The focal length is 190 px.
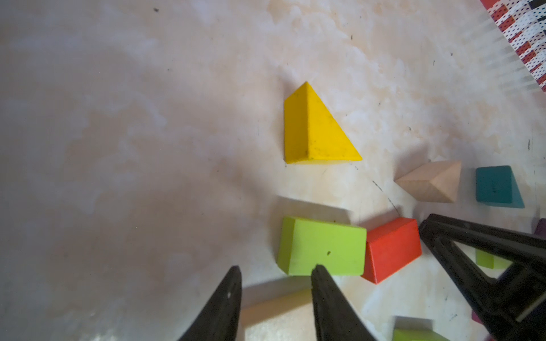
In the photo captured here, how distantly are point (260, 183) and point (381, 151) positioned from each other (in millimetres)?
118

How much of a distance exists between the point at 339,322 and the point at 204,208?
7.9 centimetres

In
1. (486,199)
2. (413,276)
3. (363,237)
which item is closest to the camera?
(363,237)

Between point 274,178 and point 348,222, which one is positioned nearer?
point 274,178

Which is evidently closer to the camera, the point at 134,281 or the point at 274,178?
the point at 134,281

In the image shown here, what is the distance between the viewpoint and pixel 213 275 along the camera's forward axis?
0.346 feet

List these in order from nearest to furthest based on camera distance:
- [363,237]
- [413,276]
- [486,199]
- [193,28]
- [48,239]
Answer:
[48,239] → [193,28] → [363,237] → [413,276] → [486,199]

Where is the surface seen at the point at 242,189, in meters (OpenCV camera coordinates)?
(-0.020, 0.012, 0.116)

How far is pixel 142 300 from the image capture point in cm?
9.1

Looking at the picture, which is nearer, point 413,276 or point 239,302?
point 239,302

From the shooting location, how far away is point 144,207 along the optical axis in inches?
3.71

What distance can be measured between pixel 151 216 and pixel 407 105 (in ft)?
0.76

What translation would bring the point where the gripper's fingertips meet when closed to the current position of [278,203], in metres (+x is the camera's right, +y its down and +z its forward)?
(0.002, -0.029, 0.030)

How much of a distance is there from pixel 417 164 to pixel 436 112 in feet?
0.23

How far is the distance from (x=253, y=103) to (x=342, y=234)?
0.325 ft

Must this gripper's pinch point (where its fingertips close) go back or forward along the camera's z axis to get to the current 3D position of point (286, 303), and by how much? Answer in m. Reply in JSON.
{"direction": "forward", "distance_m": 0.017}

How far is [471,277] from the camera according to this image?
15.3cm

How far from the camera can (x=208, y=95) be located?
0.365 feet

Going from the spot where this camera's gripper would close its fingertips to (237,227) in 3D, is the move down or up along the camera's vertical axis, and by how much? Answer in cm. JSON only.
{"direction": "up", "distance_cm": 1.8}

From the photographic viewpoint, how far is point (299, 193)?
132 millimetres

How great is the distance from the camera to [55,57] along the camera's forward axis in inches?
3.33

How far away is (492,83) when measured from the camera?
29.0 centimetres

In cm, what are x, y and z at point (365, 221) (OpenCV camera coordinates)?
(7.3, 4.1, 15.7)

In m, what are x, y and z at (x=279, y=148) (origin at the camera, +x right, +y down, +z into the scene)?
(0.003, -0.012, 0.128)

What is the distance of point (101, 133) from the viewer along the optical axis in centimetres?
8.9

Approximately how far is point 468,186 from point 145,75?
0.34 meters

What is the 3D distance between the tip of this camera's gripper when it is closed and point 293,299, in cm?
3.4
